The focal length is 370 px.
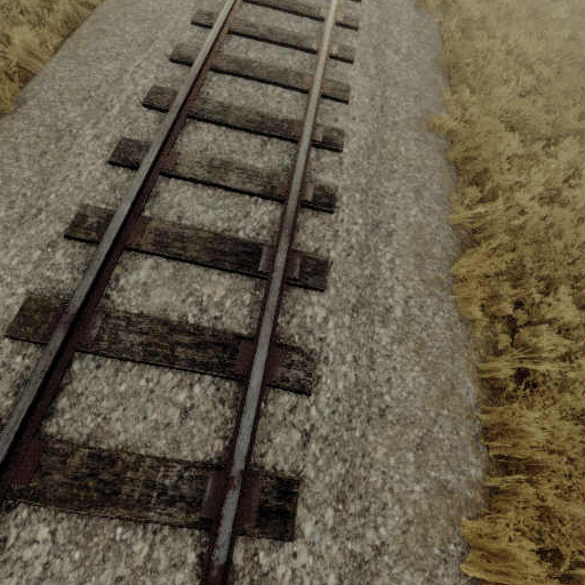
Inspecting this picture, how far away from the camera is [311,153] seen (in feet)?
14.5

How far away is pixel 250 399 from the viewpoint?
2.83 meters

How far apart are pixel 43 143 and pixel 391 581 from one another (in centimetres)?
533

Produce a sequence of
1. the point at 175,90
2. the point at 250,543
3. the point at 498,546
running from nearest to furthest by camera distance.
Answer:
1. the point at 250,543
2. the point at 498,546
3. the point at 175,90

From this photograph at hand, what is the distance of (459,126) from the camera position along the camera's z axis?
5.51 meters

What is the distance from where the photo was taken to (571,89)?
6.51m

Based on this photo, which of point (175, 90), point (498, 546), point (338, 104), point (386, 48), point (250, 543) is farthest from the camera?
point (386, 48)

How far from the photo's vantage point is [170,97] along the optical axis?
14.4 ft

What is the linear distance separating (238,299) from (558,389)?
3467 mm

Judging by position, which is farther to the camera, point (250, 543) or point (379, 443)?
point (379, 443)

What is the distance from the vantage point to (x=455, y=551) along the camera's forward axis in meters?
2.95

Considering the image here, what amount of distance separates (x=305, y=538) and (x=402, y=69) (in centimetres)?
647

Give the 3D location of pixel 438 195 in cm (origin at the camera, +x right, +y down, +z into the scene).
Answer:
(189, -126, 463)

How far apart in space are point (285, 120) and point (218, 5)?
9.34ft

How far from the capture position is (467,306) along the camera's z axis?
3984 millimetres

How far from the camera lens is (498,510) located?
3330 mm

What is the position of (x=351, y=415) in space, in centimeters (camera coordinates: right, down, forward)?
(50, 103, 318)

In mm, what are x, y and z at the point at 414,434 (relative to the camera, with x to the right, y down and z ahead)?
(1066, 1232, 3274)

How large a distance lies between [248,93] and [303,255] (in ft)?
8.61

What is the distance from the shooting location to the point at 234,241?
11.9ft

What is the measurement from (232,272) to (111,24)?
15.3 ft

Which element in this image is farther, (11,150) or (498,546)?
(11,150)

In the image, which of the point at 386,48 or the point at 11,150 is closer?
the point at 11,150
